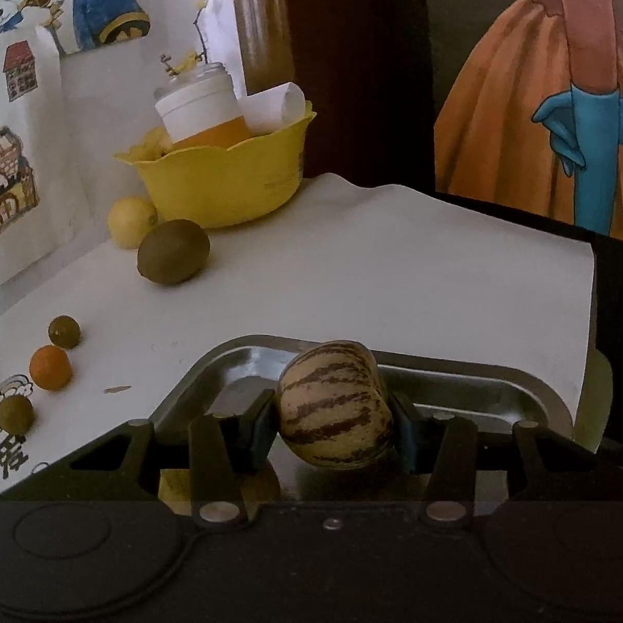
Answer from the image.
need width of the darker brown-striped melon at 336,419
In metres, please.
Looks like 0.034 m.
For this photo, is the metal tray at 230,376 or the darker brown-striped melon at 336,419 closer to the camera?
The darker brown-striped melon.
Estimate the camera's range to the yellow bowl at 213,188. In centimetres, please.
That's 32.4 cm.
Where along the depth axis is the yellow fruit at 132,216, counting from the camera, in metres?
Roughly 0.354 m from the viewpoint.
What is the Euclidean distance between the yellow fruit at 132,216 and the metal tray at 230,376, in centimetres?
Roughly 24.2 cm in a straight line.
